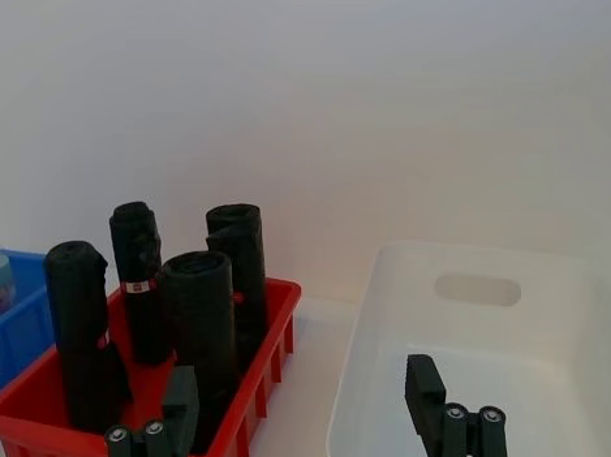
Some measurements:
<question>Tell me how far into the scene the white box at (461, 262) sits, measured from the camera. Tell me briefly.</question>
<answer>It's about 0.498 m away.</answer>
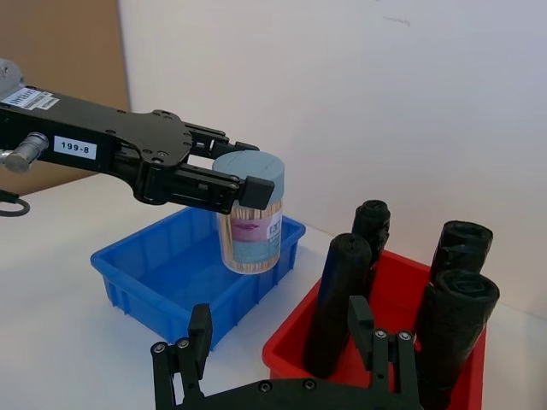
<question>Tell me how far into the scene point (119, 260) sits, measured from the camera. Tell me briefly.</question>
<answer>It's about 0.433 m away.</answer>
